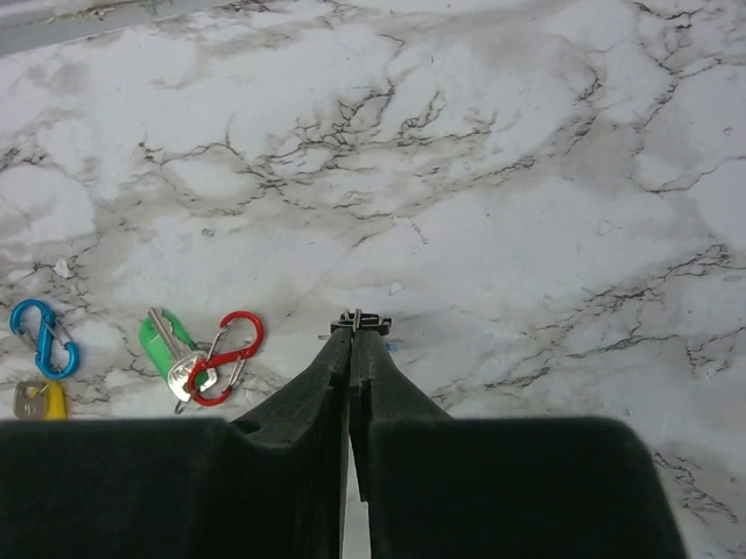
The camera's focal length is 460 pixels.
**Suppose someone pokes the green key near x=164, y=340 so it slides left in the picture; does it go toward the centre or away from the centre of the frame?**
Away from the centre

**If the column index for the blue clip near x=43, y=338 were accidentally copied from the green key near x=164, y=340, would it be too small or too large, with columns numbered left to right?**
Too large

